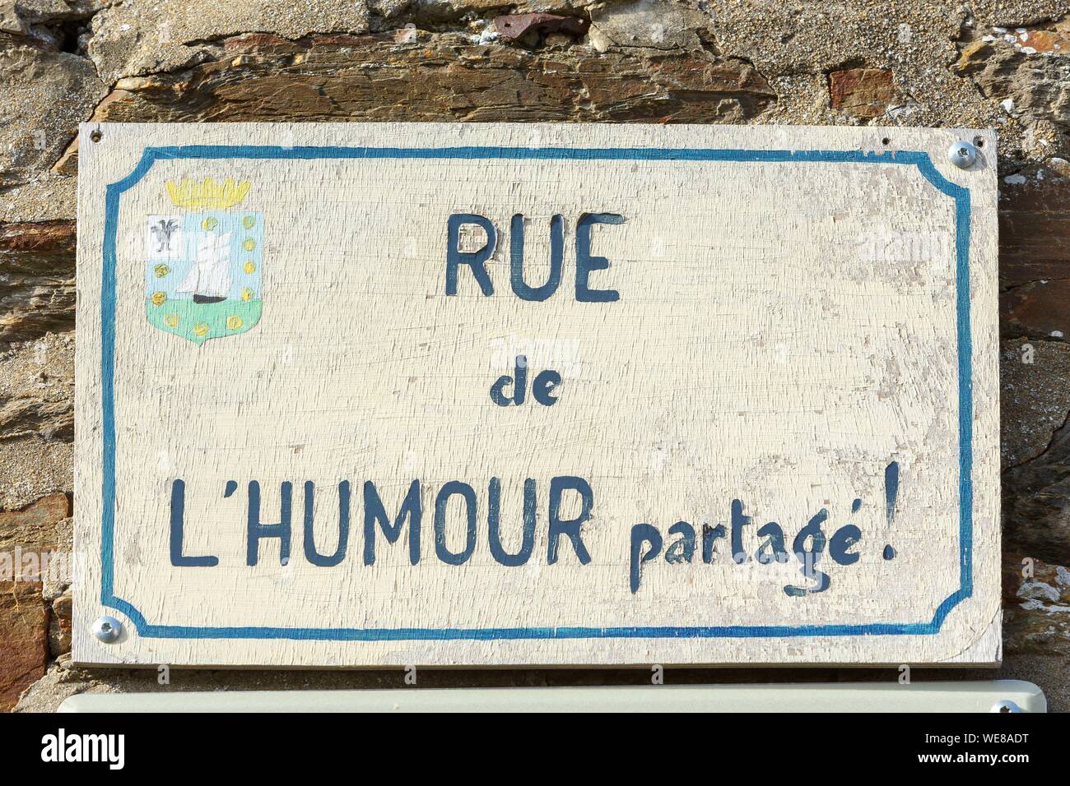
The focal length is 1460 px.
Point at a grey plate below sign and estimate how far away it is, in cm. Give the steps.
Pixel: (592, 703)
Edges: (60, 710), (1041, 695)
Span in pixels = √((1041 − 60)² + (710 − 695)²) = 981 px
Physical span ≈ 47.8 cm
Depth = focal length × physical span / span in pixels = 1460 × 47.8 / 981 = 71.1 cm
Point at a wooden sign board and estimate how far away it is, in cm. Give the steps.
Pixel: (536, 399)
Edges: (81, 393), (992, 399)
Span in pixels = √((992 − 81)² + (399 − 393)²) = 911 px
Physical span ≈ 44.7 cm
Depth = focal length × physical span / span in pixels = 1460 × 44.7 / 911 = 71.6 cm
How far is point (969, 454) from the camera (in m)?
0.712
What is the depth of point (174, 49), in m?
0.751
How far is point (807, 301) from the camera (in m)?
0.719
